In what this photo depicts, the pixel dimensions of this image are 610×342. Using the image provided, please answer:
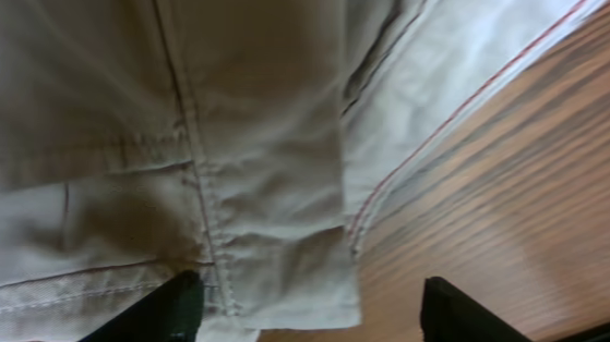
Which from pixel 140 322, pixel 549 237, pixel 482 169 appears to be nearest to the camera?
pixel 140 322

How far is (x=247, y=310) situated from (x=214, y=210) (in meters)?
0.03

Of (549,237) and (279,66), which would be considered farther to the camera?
(549,237)

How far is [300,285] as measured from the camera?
0.10 metres

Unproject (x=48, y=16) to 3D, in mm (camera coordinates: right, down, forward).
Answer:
(-47, -29, 66)

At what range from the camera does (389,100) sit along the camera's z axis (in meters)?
0.10

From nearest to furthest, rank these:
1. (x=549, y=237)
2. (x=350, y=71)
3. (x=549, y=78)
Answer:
1. (x=350, y=71)
2. (x=549, y=78)
3. (x=549, y=237)

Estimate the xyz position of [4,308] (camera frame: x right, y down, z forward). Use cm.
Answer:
(-7.9, 3.6, 9.5)

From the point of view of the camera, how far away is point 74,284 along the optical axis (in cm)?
9.7

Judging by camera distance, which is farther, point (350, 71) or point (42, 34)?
point (350, 71)

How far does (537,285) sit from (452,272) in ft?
0.18

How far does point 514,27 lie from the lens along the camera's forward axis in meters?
0.09

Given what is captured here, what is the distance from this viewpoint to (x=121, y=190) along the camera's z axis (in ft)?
0.30

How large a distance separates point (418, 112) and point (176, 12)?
0.07m

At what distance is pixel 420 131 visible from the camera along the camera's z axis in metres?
0.11

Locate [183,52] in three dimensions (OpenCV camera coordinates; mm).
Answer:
(-25, -25, 75)

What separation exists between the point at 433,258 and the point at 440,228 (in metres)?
0.02

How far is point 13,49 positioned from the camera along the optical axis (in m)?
0.07

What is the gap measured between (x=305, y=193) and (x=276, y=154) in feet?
0.05

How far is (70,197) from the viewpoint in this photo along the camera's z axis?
0.09 meters

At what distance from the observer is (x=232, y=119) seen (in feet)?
0.28

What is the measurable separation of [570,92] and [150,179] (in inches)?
5.44
